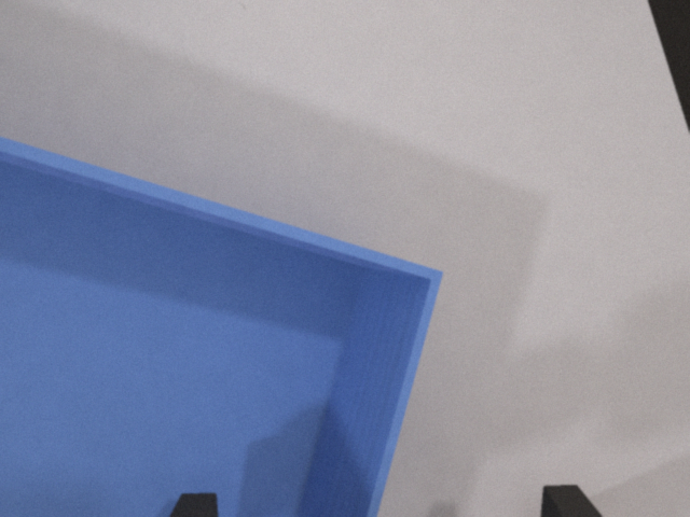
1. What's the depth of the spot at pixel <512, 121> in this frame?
163 millimeters
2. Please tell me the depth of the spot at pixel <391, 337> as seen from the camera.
121 millimeters
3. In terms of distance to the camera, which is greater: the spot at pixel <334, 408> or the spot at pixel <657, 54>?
The spot at pixel <657, 54>
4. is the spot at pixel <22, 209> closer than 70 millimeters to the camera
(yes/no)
No
